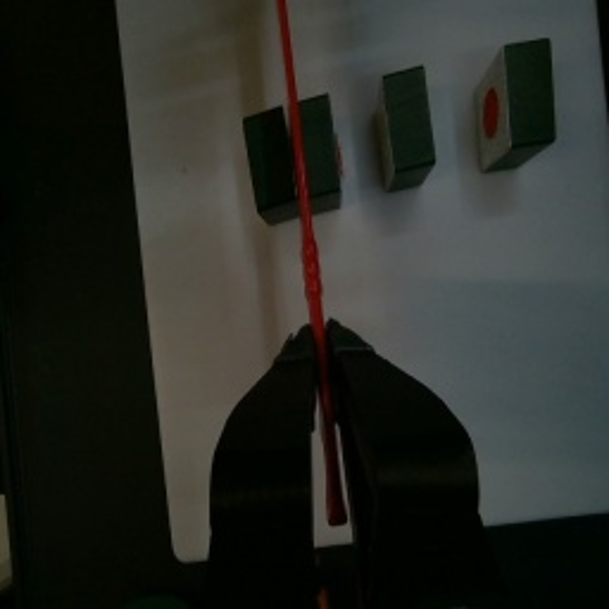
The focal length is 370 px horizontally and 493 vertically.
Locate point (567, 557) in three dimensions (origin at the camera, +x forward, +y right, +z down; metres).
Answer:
(0.201, 0.142, 0.103)

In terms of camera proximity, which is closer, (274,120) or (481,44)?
(274,120)

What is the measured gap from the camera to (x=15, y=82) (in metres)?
0.23

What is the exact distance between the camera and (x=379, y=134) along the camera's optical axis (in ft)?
0.67

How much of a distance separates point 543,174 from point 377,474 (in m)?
0.19

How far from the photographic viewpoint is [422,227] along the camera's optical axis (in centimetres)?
20.7

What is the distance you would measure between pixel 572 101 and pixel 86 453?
322 mm

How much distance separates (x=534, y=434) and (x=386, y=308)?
0.10m

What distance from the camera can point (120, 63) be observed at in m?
0.23

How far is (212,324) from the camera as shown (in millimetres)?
220

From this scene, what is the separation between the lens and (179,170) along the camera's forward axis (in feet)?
0.73

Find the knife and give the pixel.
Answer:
(300, 167)

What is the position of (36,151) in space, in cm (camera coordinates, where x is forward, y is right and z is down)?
(23.2, -17.0, -7.3)

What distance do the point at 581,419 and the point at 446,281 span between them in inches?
3.59

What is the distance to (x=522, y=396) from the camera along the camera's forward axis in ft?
0.66

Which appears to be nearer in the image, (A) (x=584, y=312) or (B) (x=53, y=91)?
(A) (x=584, y=312)

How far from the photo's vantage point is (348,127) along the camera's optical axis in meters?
0.21
